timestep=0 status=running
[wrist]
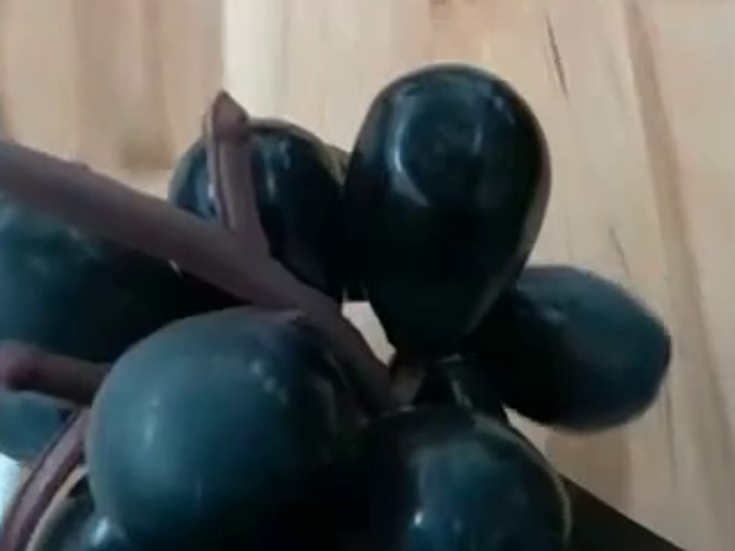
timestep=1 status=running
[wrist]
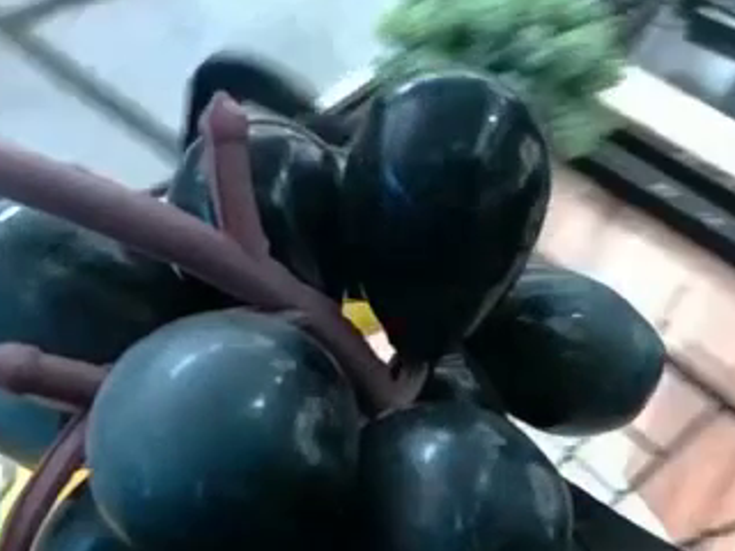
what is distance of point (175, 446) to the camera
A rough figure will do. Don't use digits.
sixty-four millimetres

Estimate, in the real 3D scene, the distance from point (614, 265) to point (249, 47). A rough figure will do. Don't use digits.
one thousand eight hundred fifty-six millimetres

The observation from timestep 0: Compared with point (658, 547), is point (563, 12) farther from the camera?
yes

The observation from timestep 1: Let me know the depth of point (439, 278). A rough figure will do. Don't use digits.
eighty-six millimetres

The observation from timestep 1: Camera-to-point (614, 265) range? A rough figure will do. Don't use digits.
four hundred ninety-two millimetres

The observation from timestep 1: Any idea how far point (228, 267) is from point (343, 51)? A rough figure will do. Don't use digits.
two thousand two hundred seventy-eight millimetres

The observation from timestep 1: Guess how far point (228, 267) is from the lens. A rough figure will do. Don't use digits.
seventy-nine millimetres

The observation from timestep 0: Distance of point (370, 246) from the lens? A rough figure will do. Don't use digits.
eighty-eight millimetres

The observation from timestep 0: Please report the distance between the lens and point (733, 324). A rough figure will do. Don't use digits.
one hundred fifty-two millimetres

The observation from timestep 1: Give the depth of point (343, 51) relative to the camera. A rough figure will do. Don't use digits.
two thousand two hundred fifty-six millimetres

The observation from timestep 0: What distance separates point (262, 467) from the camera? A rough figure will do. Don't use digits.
sixty-three millimetres

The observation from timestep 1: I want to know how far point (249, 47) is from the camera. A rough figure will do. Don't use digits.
two thousand one hundred fifty-five millimetres

